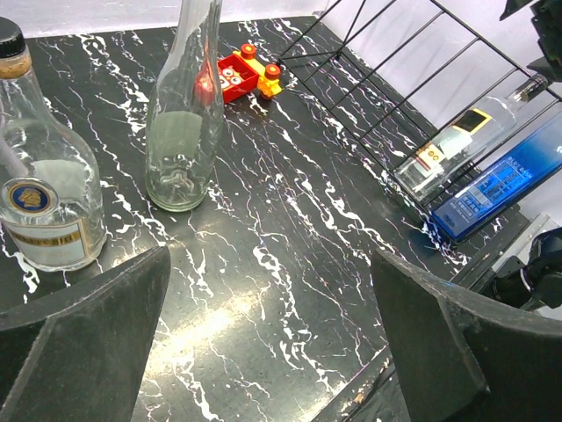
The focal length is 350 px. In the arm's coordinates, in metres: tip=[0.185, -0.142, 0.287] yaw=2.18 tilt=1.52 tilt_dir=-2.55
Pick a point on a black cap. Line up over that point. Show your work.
Black cap: at (16, 44)
Where the gripper would land: (191, 378)
Gap right in the image ≈ -0.155 m
Gap up in the image ≈ 0.130 m
Image right, in the arm's axes = (cos(yaw), sin(yaw)) = (cos(2.18), sin(2.18)) = (-0.572, 0.820)
Image up, in the arm's axes = (-sin(yaw), cos(yaw)) = (-0.820, -0.572)
Move = gap right × image right + gap up × image up = -0.155 × (-0.572, 0.820) + 0.130 × (-0.820, -0.572) = (-0.018, -0.201) m
Target = tip + move = (0.185, -0.142) + (-0.018, -0.201) = (0.167, -0.343) m
Distance to move = √((-0.018)² + (-0.201)²) = 0.202 m
Lined up before the move (within 0.02 m)? 0.202 ≥ 0.02, so no
